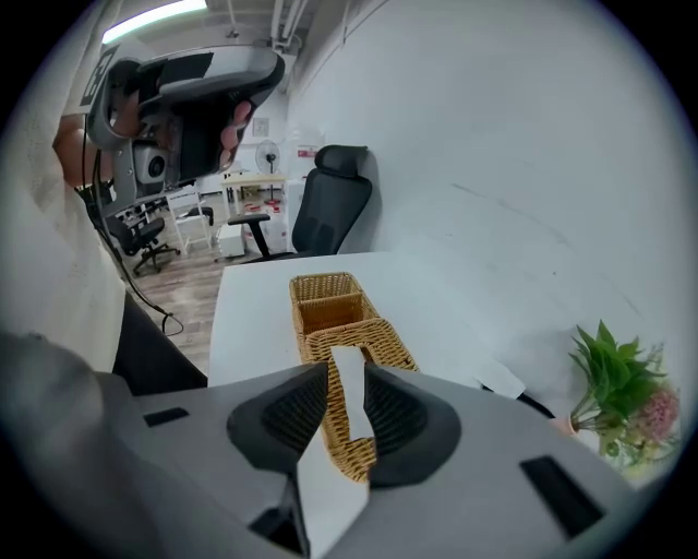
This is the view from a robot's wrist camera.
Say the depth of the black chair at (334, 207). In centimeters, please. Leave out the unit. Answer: 79.0
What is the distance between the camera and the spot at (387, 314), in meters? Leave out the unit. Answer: 0.382
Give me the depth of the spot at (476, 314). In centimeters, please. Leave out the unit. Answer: 36.3
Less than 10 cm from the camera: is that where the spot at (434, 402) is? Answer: yep
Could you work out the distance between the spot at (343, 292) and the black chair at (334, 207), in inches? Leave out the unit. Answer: 23.4
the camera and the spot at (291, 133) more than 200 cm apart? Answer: nope
